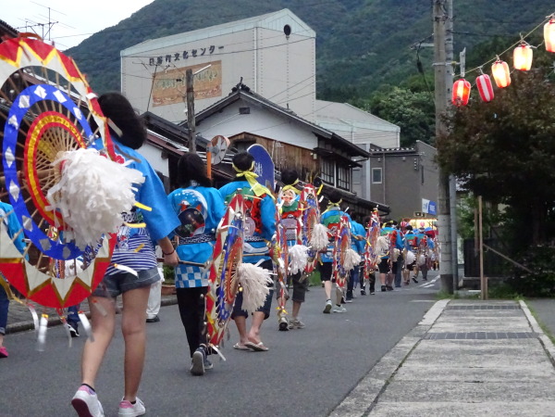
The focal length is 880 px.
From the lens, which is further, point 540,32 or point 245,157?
point 540,32

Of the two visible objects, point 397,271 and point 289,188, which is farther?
point 397,271

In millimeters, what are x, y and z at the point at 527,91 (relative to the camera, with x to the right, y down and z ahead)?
(4810, -2249, 16828)

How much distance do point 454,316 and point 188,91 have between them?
1179cm

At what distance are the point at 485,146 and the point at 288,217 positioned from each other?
6072 mm

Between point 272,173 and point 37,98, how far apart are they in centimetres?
921

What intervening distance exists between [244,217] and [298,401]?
2334 mm

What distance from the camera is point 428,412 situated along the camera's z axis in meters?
5.21

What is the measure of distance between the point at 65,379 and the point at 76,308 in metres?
2.37

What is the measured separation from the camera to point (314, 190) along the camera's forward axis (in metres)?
13.7

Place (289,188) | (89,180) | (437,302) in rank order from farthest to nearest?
(437,302)
(289,188)
(89,180)

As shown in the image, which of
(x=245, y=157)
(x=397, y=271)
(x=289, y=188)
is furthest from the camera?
(x=397, y=271)

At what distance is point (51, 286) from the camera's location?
4172 millimetres

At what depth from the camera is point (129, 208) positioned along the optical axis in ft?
14.1

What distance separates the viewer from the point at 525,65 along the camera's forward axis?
17.1 meters

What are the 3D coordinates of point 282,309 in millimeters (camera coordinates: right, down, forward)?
(64, 1266, 10945)

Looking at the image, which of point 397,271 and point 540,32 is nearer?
point 397,271

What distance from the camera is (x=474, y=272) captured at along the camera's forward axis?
20078 millimetres

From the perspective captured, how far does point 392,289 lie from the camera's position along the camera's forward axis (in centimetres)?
2420

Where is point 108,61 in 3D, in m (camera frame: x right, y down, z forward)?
(-12.59, -10.94, 65.31)

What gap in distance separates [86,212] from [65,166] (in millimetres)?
238

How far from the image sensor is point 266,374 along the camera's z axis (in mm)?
7102

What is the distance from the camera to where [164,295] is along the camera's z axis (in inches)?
714
